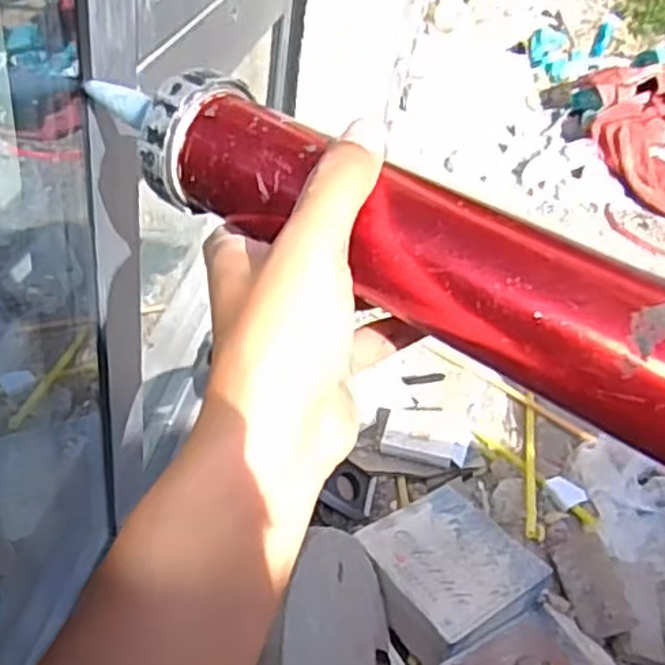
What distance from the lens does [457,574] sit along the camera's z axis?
5.402 feet

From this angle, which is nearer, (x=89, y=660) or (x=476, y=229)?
(x=89, y=660)

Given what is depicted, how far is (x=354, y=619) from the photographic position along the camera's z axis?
4.784 ft

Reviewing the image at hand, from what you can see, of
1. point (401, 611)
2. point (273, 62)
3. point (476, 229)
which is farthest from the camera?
point (401, 611)

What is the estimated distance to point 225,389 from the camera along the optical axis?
0.912 feet

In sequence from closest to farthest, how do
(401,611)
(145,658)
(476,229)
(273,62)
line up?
(145,658) < (476,229) < (273,62) < (401,611)

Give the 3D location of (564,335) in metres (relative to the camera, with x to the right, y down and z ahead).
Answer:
(0.075, 0.003, 0.270)

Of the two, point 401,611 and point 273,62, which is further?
point 401,611

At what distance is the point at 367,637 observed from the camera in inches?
58.74

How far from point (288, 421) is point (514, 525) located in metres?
1.786

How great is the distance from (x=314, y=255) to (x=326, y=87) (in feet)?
7.295

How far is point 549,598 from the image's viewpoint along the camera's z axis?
1.735 meters

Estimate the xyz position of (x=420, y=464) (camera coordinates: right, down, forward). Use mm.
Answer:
(229, 361, 2080)

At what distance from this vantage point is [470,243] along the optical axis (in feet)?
0.962

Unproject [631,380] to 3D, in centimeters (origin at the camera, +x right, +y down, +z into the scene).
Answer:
(9.3, 1.7, 25.7)

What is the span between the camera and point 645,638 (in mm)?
1733

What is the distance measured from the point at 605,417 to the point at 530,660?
151.0 centimetres

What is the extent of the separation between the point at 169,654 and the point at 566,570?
175.7cm

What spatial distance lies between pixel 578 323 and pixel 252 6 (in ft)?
2.216

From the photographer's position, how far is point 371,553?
1622 mm

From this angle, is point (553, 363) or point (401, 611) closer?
point (553, 363)

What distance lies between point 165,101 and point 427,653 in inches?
57.50

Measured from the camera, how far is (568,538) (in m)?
1.899
